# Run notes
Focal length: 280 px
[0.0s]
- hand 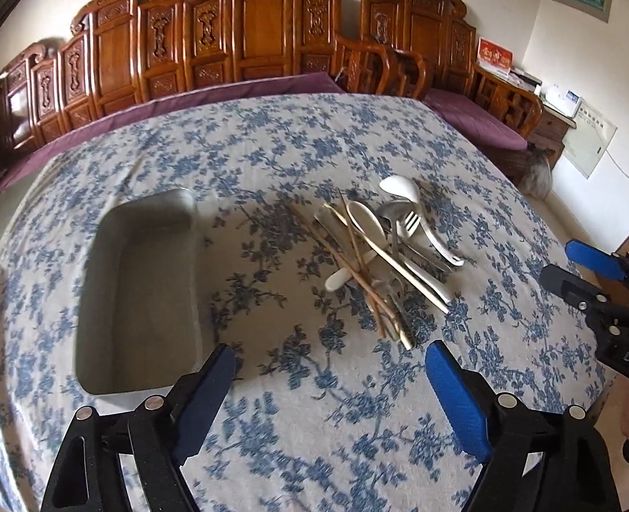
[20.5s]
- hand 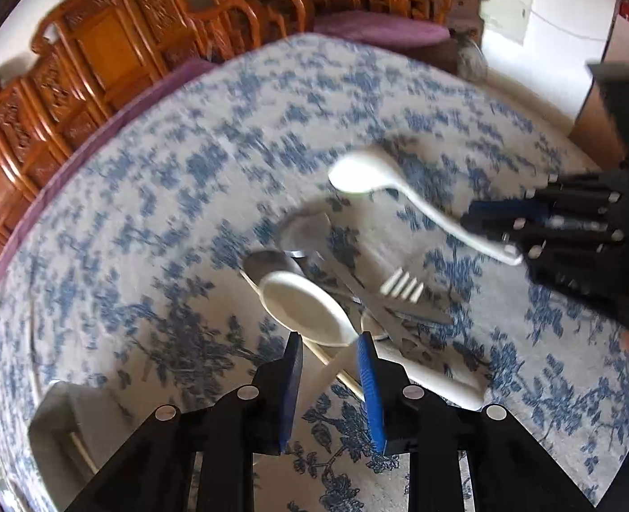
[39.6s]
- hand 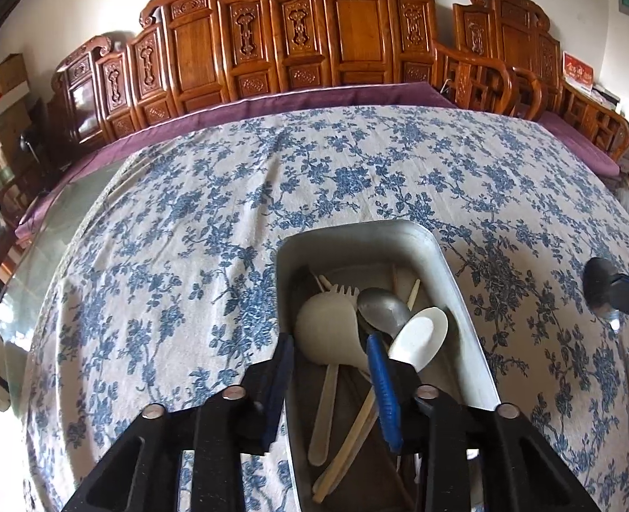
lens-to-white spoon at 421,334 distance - 16.3 cm
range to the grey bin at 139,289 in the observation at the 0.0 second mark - 25.0 cm
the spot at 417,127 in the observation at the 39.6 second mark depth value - 44.2 cm
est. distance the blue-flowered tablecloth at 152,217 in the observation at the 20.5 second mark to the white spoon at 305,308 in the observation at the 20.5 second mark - 19.2 cm
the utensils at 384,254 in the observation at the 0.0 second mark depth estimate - 28.7 cm
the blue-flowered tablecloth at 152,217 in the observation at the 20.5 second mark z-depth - 24.6 cm
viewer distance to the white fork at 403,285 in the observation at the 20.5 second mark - 17.6 cm
